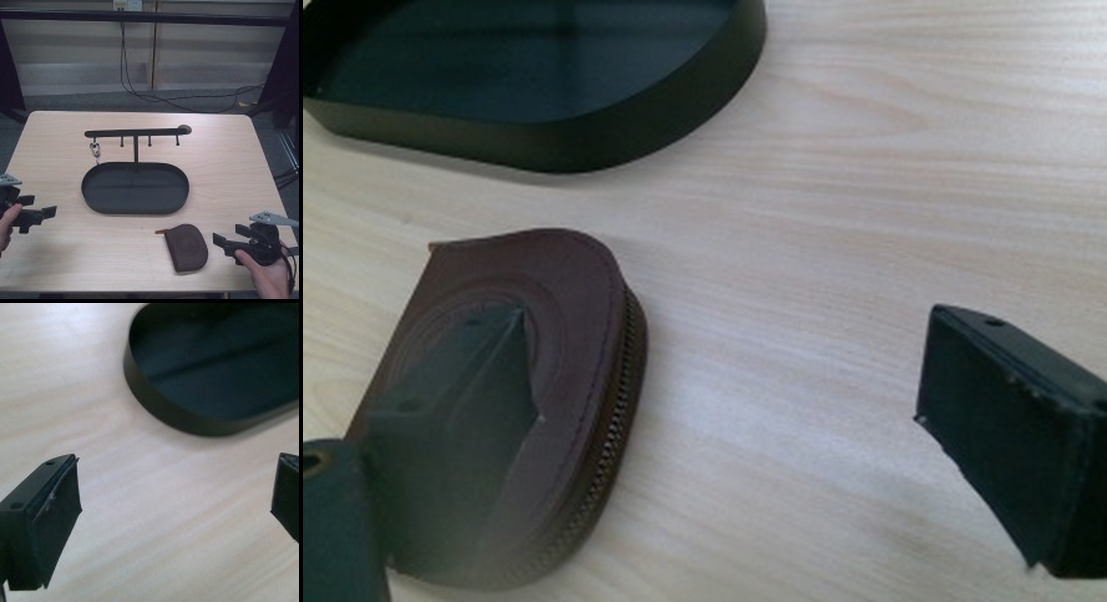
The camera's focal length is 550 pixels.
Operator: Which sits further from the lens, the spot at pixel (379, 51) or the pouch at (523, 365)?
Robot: the spot at pixel (379, 51)
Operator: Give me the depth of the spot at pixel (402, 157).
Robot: approximately 26.9 cm
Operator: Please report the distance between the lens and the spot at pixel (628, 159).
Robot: approximately 22.5 cm
